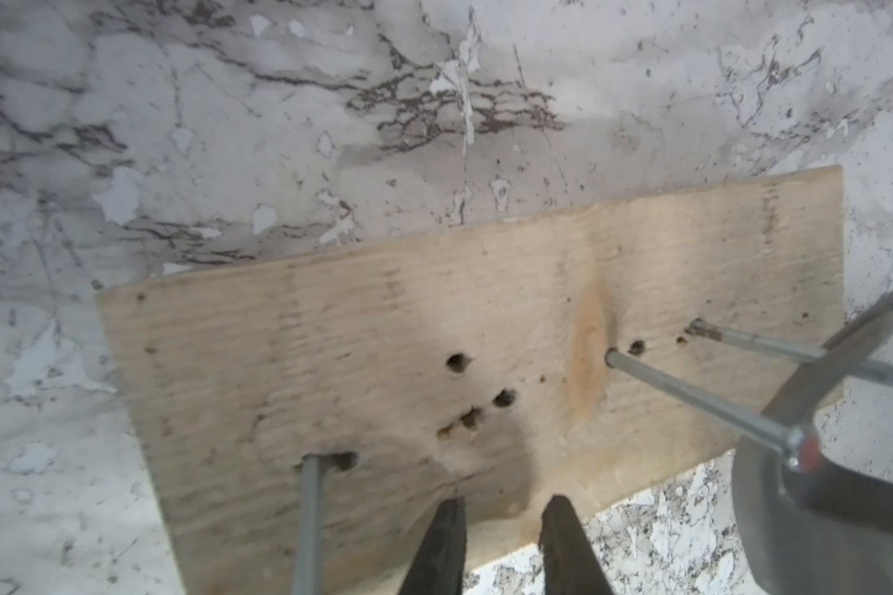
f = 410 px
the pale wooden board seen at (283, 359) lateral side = left
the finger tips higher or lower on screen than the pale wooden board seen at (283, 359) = lower
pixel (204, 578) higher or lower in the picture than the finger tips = lower
